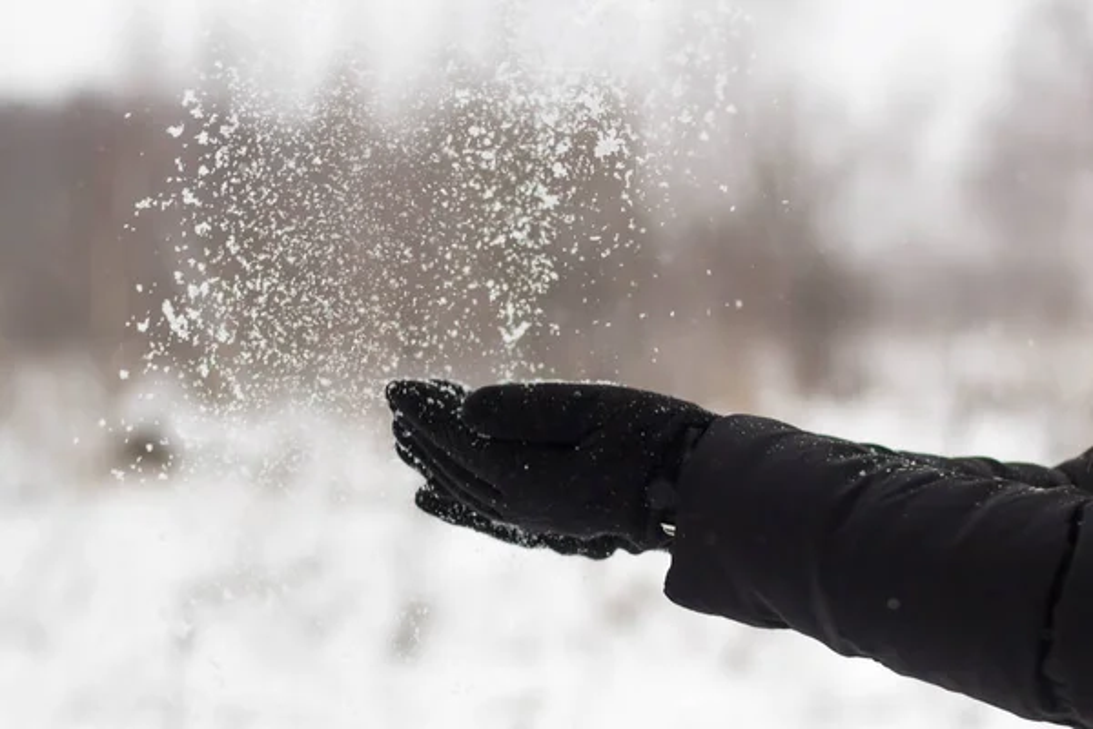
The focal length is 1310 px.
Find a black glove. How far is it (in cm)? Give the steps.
Location: (552, 454)
Opposite edges: (396, 432), (676, 472)
Size in the image = sqrt((676 - 396)^2 + (472 - 432)^2) = 283 px
Actual size ≈ 17.8 cm
Depth = focal length * actual size / size in the image = 1310 * 17.8 / 283 = 82.4 cm
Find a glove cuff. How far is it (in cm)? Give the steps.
Location: (669, 485)
Opposite edges: (653, 547), (689, 425)
Size in the image = sqrt((689 - 653)^2 + (547 - 425)^2) = 127 px
Actual size ≈ 7.7 cm
Depth = focal length * actual size / size in the image = 1310 * 7.7 / 127 = 79.4 cm
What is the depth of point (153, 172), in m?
1.151
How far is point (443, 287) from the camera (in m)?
1.172
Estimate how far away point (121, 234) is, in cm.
116.0
